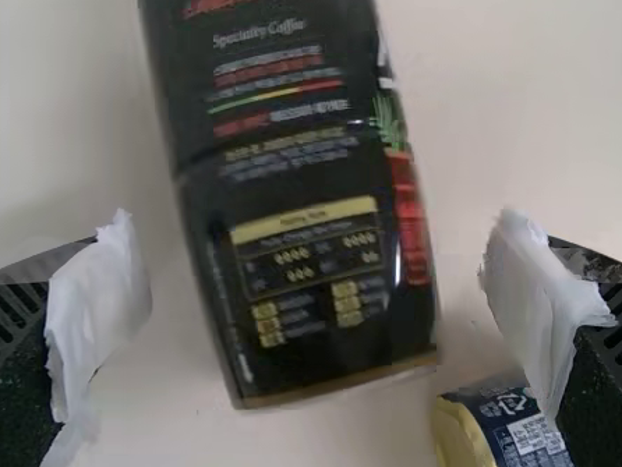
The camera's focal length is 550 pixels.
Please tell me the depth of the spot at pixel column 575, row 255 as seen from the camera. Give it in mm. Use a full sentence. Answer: Along the camera's viewing axis, the spot at pixel column 575, row 255 is 95 mm out.
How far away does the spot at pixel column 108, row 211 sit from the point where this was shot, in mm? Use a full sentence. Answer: The spot at pixel column 108, row 211 appears at a camera distance of 185 mm.
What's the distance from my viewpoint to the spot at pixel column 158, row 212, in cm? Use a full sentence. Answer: From the viewpoint of this photo, the spot at pixel column 158, row 212 is 19 cm away.
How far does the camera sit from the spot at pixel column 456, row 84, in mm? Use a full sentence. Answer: In this image, the depth of the spot at pixel column 456, row 84 is roughly 214 mm.
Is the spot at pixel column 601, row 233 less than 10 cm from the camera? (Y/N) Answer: N.
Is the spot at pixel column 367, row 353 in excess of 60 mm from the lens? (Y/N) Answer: Y.
